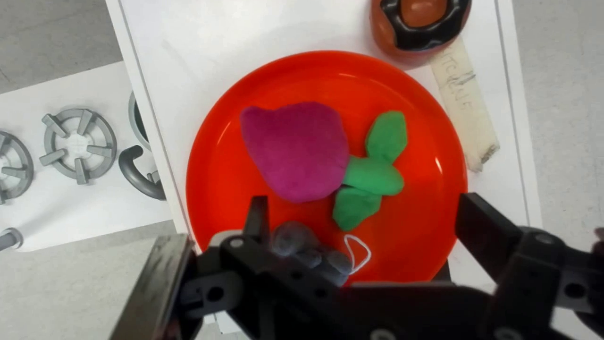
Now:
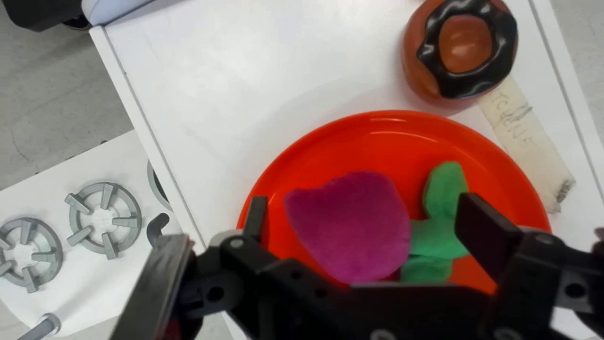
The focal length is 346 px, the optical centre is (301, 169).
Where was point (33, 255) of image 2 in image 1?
[3, 168]
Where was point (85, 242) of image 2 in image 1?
[57, 164]
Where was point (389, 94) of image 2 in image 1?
[353, 42]
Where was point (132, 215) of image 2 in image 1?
[107, 145]
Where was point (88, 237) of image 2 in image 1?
[60, 160]
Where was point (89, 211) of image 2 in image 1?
[65, 135]
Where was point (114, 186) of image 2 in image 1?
[93, 114]
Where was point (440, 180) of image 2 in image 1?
[384, 125]
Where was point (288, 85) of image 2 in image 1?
[264, 16]
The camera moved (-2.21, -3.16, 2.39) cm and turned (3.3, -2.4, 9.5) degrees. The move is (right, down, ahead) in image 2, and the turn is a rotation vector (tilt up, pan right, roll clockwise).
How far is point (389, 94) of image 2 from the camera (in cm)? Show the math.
In image 1: (353, 42)
Lens distortion: small
With the camera's turn undone = (353, 42) rotated by (-3.3, 2.4, -9.5) degrees = (347, 56)
Parallax in x = 347 − 389 = -42 px
Pixels from centre = 347 − 301 = 46 px
Depth = (focal length × move right − pixels from centre × move ahead) ÷ parallax = (346 × (-2.21) − 46 × 2.39) ÷ (-42) = (-764.66 − 109.94) ÷ (-42) = -874.6 ÷ (-42) = 20.8 cm
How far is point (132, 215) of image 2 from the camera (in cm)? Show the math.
In image 1: (107, 145)
Lens distortion: small
With the camera's turn undone = (107, 145) rotated by (-3.3, 2.4, -9.5) degrees = (126, 196)
Parallax in y = 196 − 215 = -19 px
Pixels from centre = 196 − 169 = 27 px
Depth = (focal length × move down − pixels from centre × move ahead) ÷ parallax = (346 × (-3.16) − 27 × 2.39) ÷ (-19) = (-1093.36 − 64.53) ÷ (-19) = -1157.89 ÷ (-19) = 60.9 cm
